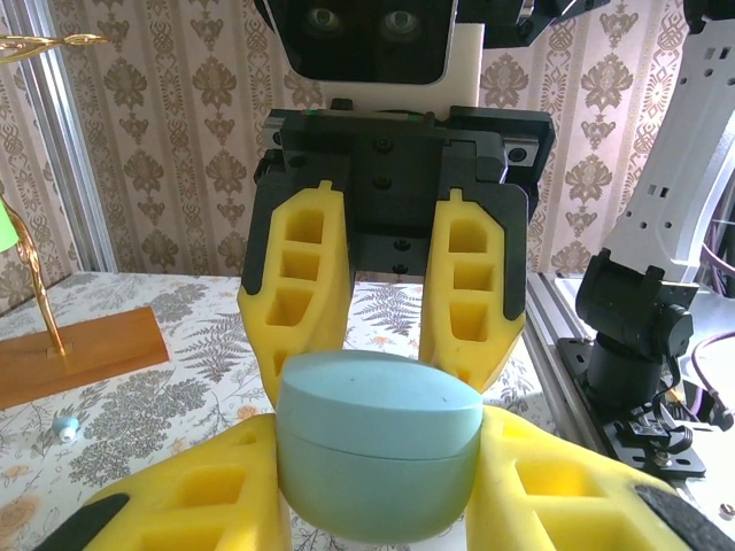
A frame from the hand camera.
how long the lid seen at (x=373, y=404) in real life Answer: 3.5 centimeters.
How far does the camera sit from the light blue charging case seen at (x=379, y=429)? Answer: 6.9 centimeters.
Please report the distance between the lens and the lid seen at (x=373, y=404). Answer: 7.0 centimeters.
